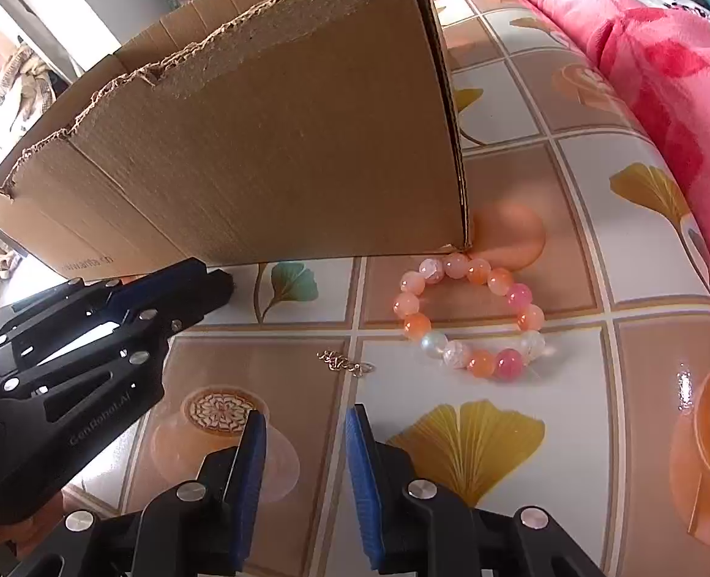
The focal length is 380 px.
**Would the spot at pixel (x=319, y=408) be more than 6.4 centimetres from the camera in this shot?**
Yes.

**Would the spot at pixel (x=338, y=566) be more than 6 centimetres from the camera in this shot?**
Yes.

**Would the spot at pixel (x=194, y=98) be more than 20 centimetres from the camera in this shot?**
No.

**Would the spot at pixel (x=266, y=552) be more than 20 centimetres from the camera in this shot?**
No.

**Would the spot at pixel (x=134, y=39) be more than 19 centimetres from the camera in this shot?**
Yes.

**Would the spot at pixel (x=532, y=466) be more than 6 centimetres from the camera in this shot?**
Yes.

